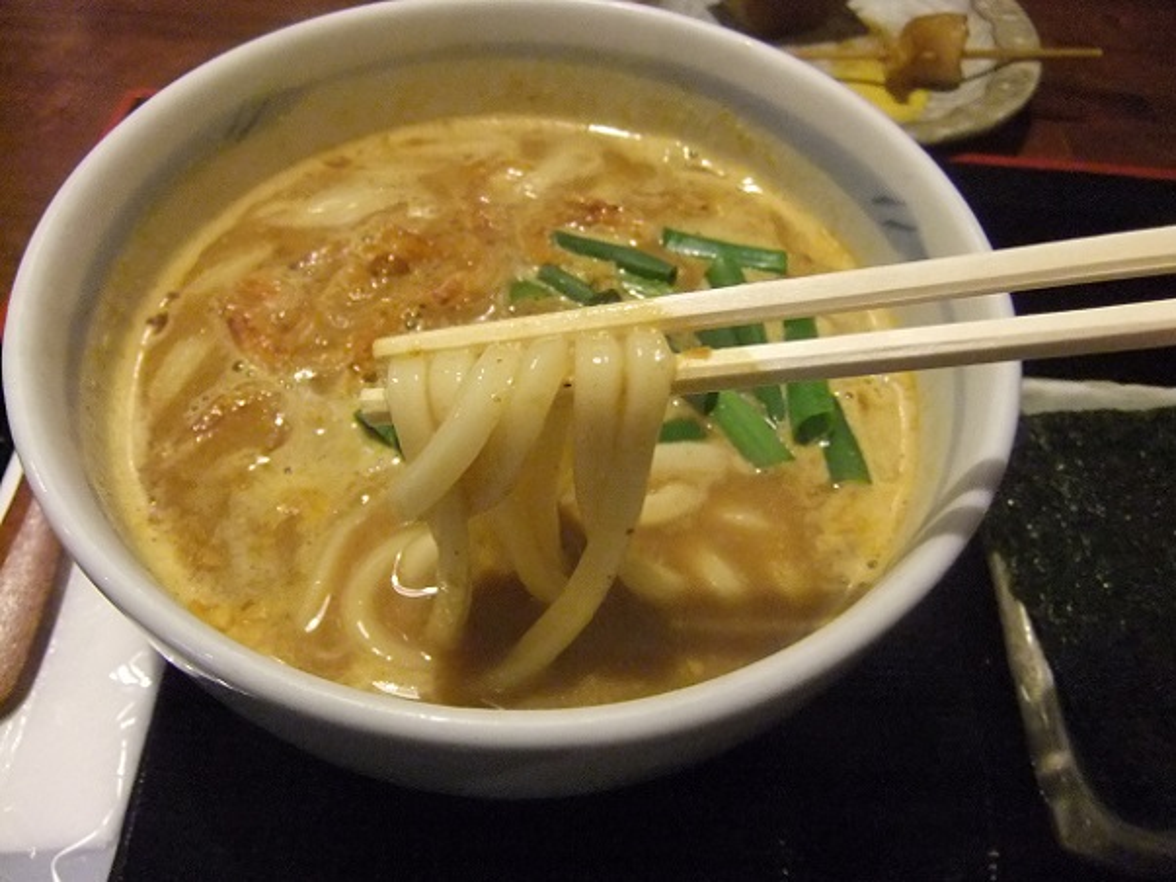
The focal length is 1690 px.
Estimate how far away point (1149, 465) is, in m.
0.37
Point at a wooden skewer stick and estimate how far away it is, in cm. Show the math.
Position in the image: (964, 55)
Endpoints: (788, 51), (1100, 51)
Apparent size = 1100 - 788 = 312 px
Actual size: about 8.6 cm
Depth = focal length * actual size / apparent size = 1690 * 8.6 / 312 = 46.6 cm
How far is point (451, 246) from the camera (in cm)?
34.7
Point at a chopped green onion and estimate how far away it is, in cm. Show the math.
Position in the image: (617, 256)
Endpoints: (552, 235), (677, 274)
Apparent size = sqrt((677 - 552)^2 + (274 - 235)^2) = 131 px
Actual size: about 2.7 cm
Depth = focal length * actual size / apparent size = 1690 * 2.7 / 131 = 34.8 cm
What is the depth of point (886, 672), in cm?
31.9
